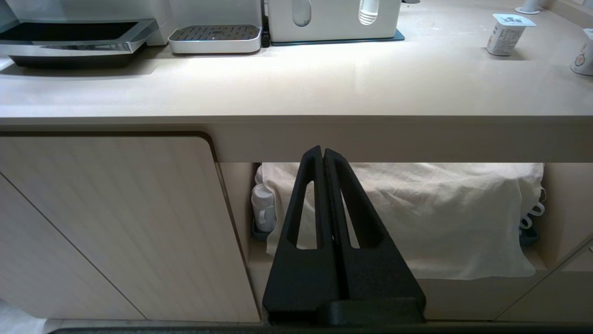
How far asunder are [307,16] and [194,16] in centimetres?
25.4

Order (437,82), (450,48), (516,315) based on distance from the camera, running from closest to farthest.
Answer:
(437,82) → (450,48) → (516,315)

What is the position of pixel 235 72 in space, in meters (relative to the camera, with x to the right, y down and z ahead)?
(-0.117, -0.185, 0.570)

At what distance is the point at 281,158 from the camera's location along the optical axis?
20.67 inches

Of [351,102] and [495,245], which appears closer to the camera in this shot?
[351,102]

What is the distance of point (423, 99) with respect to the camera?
488mm

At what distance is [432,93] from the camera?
500mm

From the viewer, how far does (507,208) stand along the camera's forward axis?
0.752 m

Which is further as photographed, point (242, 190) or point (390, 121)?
point (242, 190)

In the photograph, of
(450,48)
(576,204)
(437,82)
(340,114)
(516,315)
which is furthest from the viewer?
(516,315)

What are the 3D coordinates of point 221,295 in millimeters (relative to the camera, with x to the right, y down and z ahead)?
(-230, 381, 910)

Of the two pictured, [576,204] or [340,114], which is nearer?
[340,114]

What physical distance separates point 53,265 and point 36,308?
400 mm

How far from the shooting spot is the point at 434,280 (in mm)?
851

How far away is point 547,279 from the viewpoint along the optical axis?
0.833m

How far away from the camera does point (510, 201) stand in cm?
74.6

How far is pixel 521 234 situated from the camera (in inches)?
32.83

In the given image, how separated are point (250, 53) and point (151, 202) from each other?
36.6 centimetres

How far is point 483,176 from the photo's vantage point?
2.484ft

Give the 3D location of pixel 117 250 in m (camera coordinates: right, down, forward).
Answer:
(-0.450, 0.203, 0.749)

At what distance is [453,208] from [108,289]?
1.028 metres

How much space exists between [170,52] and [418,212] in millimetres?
704

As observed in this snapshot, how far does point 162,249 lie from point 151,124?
0.378 meters
